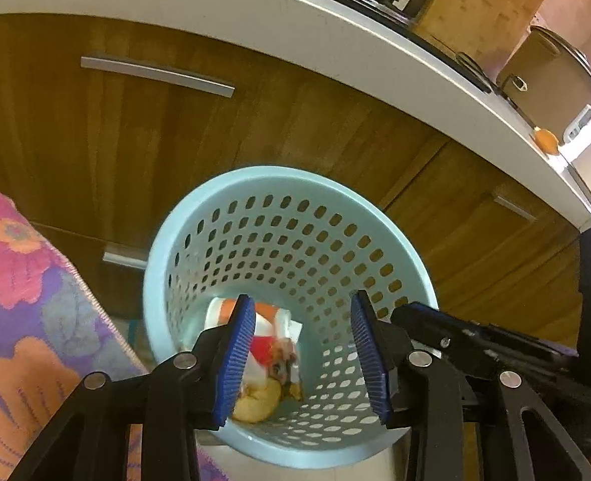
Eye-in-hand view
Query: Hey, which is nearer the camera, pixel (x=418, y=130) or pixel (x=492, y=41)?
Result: Pixel (x=418, y=130) sits closer.
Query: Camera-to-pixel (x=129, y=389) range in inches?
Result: Depth: 2.7 in.
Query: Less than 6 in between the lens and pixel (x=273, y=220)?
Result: No.
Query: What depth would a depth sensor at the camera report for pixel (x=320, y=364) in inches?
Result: The depth is 16.3 in.
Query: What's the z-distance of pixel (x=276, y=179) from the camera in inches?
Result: Approximately 11.7 in.
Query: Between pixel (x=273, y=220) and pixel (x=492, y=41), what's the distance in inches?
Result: Roughly 32.3 in.
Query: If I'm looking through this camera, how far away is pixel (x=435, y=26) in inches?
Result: Pixel (x=435, y=26) sits about 23.0 in away.
